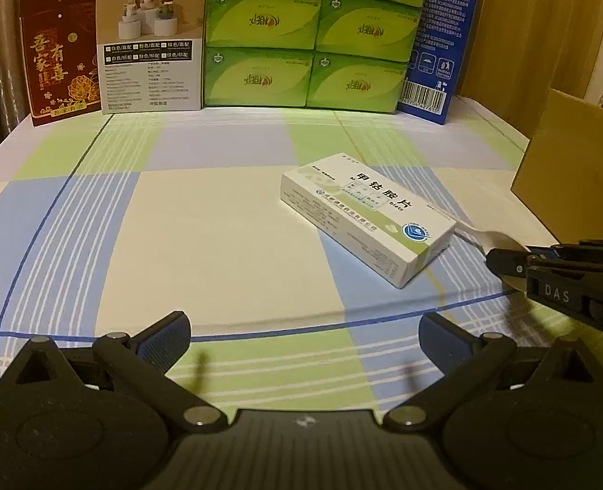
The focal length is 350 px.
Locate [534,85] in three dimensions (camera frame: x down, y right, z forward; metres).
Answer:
(-0.369, 0.552, 0.633)

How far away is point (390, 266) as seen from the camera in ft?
0.717

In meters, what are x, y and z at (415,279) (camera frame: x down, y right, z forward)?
(0.024, 0.078, 0.231)

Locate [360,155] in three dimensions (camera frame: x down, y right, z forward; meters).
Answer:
(-0.092, 0.061, 0.353)

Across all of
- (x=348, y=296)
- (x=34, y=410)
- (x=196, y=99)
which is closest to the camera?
(x=34, y=410)

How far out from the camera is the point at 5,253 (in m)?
0.193

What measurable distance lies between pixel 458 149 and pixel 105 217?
401 mm

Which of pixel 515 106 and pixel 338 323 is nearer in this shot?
pixel 338 323

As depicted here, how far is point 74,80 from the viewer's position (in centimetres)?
32.7

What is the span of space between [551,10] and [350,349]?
843 millimetres

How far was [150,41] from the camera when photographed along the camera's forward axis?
0.323m

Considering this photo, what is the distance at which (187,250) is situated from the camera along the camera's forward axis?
0.741 ft

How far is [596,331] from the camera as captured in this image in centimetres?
20.3

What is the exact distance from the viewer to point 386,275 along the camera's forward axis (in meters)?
0.225

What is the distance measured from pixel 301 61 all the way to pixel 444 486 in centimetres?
43.3

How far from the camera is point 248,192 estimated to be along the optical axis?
282mm

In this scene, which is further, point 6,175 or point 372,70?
point 372,70

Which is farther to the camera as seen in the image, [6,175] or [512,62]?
[512,62]

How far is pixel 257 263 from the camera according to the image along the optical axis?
0.226 meters

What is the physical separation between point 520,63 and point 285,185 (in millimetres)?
680

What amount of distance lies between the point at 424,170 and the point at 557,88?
0.685m

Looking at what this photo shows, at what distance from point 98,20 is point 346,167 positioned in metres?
0.327

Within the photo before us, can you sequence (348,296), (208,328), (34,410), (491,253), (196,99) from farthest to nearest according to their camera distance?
(196,99) → (491,253) → (348,296) → (208,328) → (34,410)
